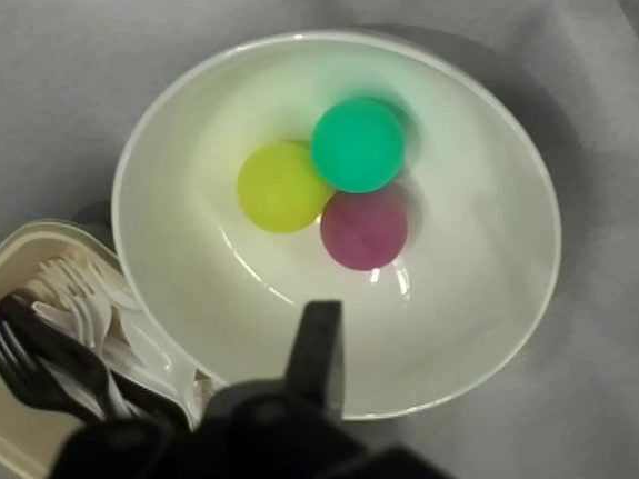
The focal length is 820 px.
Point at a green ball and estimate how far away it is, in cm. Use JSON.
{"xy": [356, 147], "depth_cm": 33.9}
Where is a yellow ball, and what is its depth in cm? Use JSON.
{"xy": [281, 186], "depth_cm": 35.3}
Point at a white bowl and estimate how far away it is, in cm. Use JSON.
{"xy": [445, 308], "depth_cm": 37.7}
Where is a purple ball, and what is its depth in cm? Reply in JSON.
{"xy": [366, 217], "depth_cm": 35.8}
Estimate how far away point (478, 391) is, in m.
0.448
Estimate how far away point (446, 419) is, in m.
0.459
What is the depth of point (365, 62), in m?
0.329
